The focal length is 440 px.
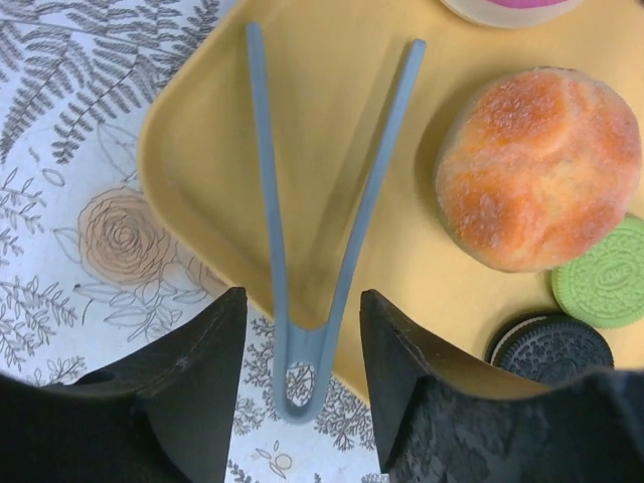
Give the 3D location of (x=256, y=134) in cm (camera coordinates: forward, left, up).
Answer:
(16.0, 2.4, 3.9)

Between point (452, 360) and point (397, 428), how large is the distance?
17 millimetres

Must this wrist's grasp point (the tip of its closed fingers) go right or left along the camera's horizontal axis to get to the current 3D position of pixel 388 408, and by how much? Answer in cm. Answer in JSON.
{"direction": "right", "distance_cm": 2.1}

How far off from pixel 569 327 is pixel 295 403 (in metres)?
0.11

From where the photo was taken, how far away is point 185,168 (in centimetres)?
16.2

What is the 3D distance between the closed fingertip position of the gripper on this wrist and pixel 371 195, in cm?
4.6

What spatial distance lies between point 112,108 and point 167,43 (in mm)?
32

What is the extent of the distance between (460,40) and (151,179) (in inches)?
4.79

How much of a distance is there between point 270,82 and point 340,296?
0.268 ft

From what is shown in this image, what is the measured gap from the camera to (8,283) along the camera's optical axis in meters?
0.17

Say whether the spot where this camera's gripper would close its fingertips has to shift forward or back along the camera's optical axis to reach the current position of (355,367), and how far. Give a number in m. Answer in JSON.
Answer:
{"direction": "forward", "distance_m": 0.026}

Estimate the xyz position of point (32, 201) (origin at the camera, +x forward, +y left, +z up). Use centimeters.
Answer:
(16.5, 11.4, 1.6)

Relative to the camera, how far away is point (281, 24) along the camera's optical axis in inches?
6.10

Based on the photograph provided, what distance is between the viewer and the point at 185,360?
83 millimetres

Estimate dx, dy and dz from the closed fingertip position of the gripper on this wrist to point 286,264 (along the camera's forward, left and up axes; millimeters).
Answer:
(8, 6, 12)

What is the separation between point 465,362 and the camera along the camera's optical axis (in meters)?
0.08

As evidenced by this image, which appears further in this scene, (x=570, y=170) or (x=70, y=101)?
(x=70, y=101)

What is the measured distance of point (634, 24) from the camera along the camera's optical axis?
16.1cm

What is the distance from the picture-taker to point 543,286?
17.6 cm

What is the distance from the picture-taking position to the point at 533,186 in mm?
132

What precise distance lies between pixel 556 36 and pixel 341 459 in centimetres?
18.8

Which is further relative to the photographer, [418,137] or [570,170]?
[418,137]

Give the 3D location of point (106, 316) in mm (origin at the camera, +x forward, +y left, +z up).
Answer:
(174, 89, -31)

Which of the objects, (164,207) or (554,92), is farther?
(164,207)

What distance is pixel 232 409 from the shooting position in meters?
0.12
